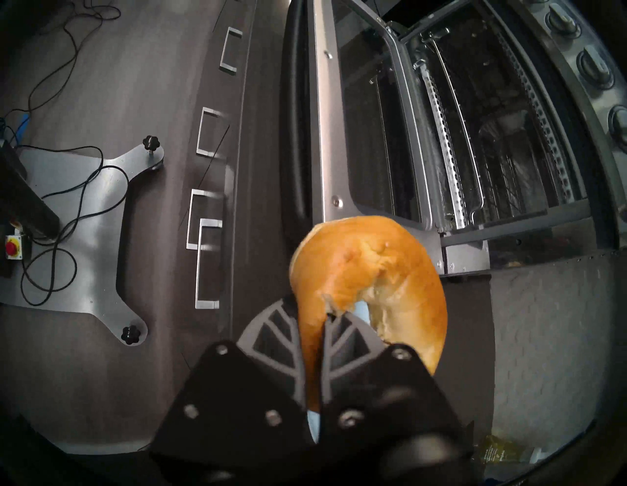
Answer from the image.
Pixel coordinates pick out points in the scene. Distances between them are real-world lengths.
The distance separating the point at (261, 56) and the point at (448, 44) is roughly 0.311 m.
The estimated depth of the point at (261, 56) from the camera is 0.258 m.
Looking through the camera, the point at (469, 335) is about 0.413 m away.
